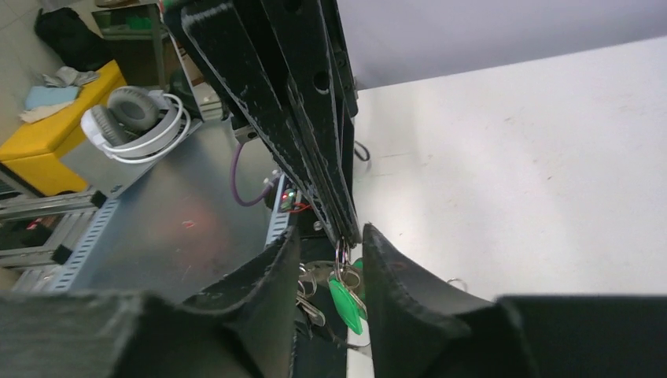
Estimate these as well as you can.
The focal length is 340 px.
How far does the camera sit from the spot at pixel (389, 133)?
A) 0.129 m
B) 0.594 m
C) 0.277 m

B

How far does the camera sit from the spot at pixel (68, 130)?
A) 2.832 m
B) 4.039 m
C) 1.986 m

C

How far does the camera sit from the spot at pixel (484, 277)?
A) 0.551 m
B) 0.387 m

B

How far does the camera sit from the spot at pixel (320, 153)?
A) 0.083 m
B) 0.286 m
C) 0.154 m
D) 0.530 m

C

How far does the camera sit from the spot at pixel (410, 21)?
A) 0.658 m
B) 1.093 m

A

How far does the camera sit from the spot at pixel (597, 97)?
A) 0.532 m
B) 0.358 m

A

